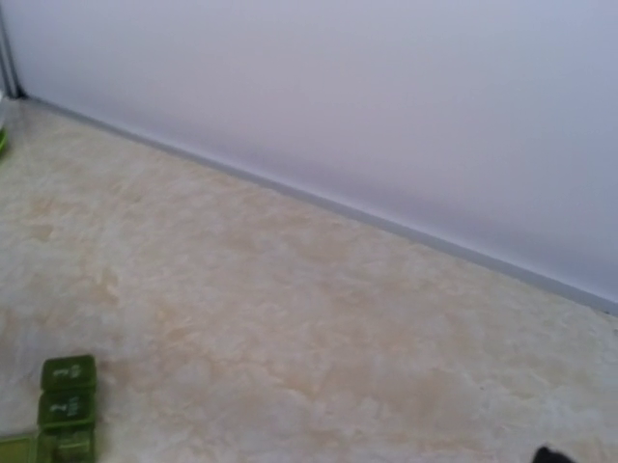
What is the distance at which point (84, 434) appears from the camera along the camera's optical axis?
12.13 inches

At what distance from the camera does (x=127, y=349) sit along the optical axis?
1.269ft

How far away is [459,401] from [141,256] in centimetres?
31.9

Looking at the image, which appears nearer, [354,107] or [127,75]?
[354,107]

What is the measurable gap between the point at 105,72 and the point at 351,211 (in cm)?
39.1

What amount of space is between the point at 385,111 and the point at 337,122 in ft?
0.189

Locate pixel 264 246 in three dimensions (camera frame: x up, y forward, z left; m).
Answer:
(-0.015, 0.492, 0.040)

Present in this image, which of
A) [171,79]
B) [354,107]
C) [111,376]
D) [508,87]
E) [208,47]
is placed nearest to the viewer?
[111,376]

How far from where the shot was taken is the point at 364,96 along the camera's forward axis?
1.605 ft

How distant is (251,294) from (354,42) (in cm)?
26.0

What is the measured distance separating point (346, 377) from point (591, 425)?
20.8 centimetres

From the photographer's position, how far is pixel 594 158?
16.21 inches

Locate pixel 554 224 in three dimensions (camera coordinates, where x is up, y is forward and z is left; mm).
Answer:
(8, 467, -254)

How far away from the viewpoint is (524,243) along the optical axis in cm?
49.6

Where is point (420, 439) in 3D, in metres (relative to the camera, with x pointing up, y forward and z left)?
(-0.154, 0.344, -0.086)

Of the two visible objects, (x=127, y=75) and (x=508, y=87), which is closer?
(x=508, y=87)

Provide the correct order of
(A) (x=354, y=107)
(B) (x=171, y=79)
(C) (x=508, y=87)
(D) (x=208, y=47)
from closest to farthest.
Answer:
(C) (x=508, y=87)
(A) (x=354, y=107)
(D) (x=208, y=47)
(B) (x=171, y=79)

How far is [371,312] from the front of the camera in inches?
17.16

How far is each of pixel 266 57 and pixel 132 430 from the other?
0.388 m

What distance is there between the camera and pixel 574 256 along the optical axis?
0.476 m

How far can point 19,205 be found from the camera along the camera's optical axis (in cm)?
51.5

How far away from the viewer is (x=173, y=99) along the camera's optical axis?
611 millimetres
